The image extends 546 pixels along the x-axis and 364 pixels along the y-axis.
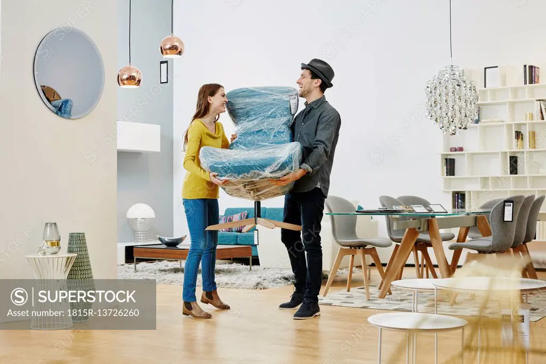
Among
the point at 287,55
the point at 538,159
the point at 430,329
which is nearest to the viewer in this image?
the point at 430,329

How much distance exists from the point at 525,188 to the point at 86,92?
5.43m

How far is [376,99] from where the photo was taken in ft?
28.4

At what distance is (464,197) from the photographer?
26.2 ft

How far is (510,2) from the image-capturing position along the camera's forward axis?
7.80m

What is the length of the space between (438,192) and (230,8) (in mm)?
4613

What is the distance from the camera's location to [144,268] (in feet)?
26.0

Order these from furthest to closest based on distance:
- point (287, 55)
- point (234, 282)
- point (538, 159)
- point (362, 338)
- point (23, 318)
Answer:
1. point (287, 55)
2. point (538, 159)
3. point (234, 282)
4. point (23, 318)
5. point (362, 338)

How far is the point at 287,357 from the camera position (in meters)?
2.98

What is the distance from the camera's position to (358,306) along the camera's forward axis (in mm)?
4570

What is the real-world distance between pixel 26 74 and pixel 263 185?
178 centimetres

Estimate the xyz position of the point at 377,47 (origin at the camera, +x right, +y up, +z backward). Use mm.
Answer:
(1471, 1891, -8672)

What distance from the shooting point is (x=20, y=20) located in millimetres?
4016

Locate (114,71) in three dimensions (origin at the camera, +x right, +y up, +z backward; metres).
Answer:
(-1.20, 0.84, -4.70)

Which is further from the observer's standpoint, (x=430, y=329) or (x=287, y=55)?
(x=287, y=55)

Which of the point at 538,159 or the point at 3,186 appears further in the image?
the point at 538,159

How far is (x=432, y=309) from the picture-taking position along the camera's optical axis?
3893mm

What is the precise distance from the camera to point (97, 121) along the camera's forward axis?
454cm

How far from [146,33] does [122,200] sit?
2.81 m

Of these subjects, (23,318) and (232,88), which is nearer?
(23,318)

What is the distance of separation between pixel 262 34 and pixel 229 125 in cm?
154

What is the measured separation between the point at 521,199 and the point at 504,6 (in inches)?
161

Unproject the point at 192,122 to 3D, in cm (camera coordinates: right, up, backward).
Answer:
(-54, 40, -416)
